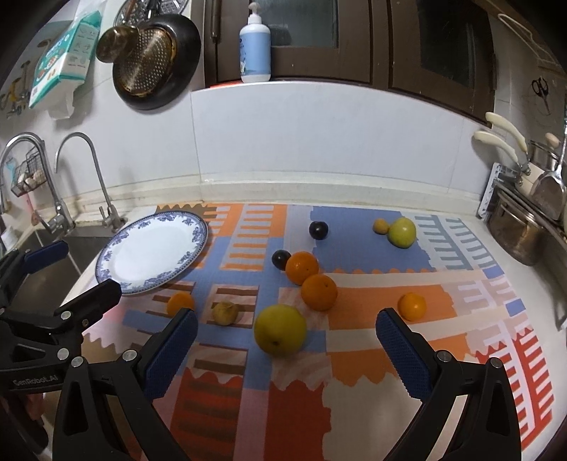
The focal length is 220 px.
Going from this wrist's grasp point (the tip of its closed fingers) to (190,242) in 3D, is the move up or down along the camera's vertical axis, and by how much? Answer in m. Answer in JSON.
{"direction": "up", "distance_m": 0.039}

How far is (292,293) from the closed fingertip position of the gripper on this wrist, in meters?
0.133

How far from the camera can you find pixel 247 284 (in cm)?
27.2

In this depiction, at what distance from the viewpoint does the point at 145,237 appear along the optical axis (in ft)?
1.154

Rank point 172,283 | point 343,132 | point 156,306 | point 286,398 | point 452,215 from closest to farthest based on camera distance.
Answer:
1. point 286,398
2. point 156,306
3. point 172,283
4. point 343,132
5. point 452,215

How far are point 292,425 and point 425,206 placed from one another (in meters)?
0.505

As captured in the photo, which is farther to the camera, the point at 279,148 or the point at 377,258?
the point at 279,148

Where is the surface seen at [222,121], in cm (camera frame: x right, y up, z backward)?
(-12.8, 24.2, -36.8)

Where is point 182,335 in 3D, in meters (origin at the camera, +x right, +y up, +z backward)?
(-0.049, -0.043, -0.089)

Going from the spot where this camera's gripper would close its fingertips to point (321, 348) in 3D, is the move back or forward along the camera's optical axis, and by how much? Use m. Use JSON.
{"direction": "forward", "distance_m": 0.071}

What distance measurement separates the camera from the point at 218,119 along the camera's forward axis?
36.6 cm

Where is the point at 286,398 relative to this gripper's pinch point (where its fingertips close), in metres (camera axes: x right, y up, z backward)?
(-0.001, -0.100, -0.030)

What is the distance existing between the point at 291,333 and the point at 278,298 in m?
0.079

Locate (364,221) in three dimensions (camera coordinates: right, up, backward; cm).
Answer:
(14.5, 4.3, -39.1)

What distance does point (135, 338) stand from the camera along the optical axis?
19.4 centimetres

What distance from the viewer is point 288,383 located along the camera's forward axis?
172 millimetres

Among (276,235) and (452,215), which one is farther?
(452,215)

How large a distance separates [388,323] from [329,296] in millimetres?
133

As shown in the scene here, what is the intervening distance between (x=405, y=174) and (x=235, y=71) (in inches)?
17.19

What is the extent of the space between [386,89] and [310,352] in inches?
20.32

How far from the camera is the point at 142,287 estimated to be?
0.245 meters

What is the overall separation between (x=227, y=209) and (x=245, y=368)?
31.6 cm

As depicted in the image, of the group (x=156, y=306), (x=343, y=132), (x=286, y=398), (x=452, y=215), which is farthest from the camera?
(x=452, y=215)

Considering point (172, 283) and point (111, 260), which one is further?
point (111, 260)

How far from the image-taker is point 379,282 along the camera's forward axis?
27.2cm

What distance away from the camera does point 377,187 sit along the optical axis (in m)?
0.426

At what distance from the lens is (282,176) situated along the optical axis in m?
0.438
